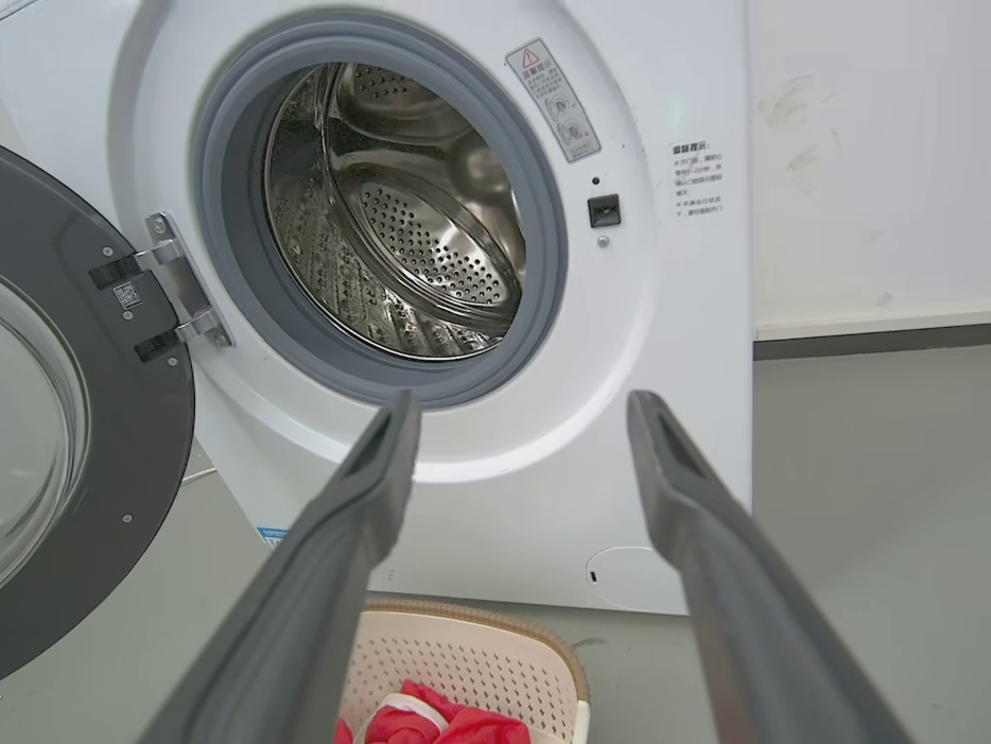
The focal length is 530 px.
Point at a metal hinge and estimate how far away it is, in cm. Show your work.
Pixel: (161, 258)
Edges: (146, 226), (203, 336)
Size in the image = √((203 - 146)² + (336 - 226)²) = 124 px
Real size ≈ 11.6 cm
Depth = focal length · real size / size in the image = 530 · 11.6 / 124 = 49.6 cm
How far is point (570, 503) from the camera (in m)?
0.54
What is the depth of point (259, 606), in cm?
6.6
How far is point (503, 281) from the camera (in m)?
0.84
